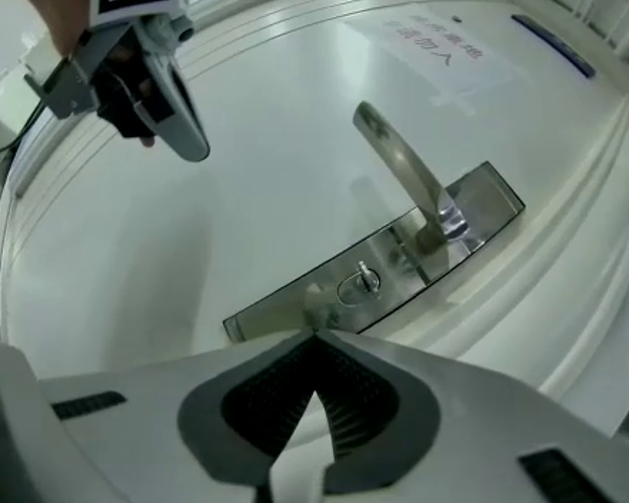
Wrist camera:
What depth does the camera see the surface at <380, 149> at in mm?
154

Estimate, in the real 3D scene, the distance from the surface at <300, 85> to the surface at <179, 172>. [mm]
218

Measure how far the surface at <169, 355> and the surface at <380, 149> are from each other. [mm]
296

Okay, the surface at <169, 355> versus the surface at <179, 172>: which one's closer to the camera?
surface at <169, 355>

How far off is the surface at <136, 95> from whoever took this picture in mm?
107

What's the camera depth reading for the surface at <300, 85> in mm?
265

